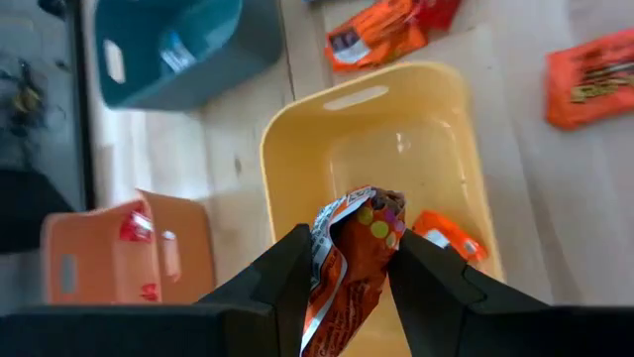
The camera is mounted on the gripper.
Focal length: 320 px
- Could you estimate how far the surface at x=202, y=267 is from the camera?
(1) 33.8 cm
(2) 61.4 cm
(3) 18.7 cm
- 1
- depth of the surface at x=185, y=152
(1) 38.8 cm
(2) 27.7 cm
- 1
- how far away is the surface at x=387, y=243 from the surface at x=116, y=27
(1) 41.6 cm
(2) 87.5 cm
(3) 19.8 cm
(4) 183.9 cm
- 1
